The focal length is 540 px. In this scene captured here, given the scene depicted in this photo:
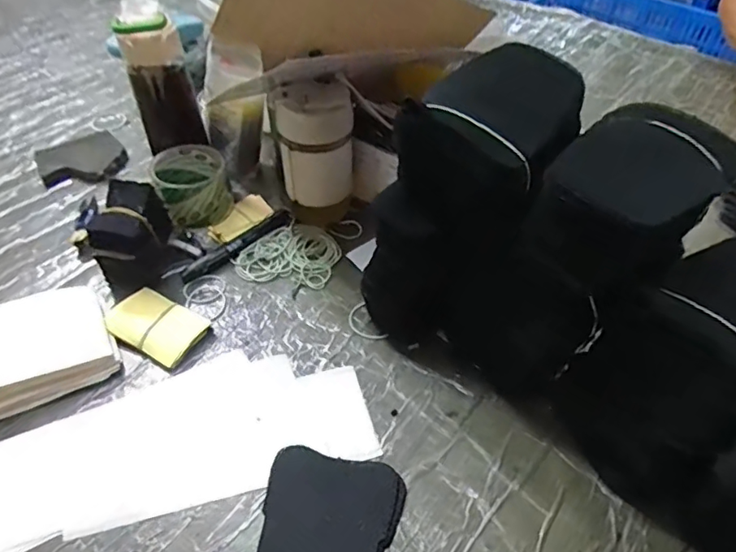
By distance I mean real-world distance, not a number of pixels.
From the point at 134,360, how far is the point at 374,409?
238 millimetres

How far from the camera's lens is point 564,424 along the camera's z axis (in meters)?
0.464

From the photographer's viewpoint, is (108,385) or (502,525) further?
(108,385)

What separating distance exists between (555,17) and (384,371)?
82.2cm

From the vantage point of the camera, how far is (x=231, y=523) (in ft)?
1.401

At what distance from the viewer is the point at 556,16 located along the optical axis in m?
1.010

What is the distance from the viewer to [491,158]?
364mm

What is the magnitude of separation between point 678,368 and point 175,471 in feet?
1.291

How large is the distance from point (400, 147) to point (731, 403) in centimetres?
27.9

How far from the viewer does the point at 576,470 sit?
458 millimetres

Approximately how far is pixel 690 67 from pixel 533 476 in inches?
30.23

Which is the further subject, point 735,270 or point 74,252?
point 74,252

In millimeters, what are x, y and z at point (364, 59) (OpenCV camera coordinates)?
(-4, -229, 570)

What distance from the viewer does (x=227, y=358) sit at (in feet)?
1.729

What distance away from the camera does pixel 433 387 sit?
512 mm

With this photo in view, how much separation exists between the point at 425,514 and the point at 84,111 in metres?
0.772

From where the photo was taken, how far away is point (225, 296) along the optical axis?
583 millimetres

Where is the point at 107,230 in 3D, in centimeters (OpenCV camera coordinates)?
(-25.3, -4.4, 52.5)

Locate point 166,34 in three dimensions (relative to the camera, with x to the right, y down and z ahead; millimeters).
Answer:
(-215, -257, 575)

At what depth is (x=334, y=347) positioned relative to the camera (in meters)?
0.544

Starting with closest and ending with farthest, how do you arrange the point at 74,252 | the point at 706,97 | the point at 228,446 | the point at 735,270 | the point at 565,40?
the point at 735,270, the point at 228,446, the point at 74,252, the point at 706,97, the point at 565,40

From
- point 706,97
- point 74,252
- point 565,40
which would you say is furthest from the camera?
point 565,40

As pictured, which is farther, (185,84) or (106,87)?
(106,87)
